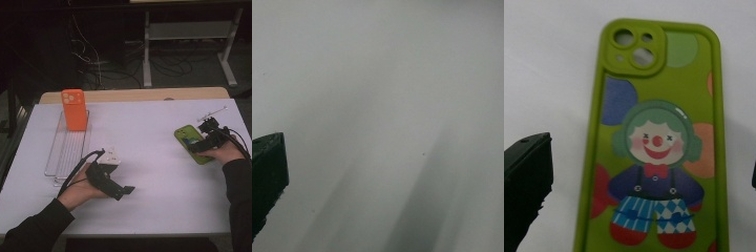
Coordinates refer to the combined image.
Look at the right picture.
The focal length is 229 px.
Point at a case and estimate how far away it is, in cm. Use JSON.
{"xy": [681, 94], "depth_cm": 13.7}
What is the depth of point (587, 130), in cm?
13.4
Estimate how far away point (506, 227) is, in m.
0.06
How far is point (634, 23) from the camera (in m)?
0.15
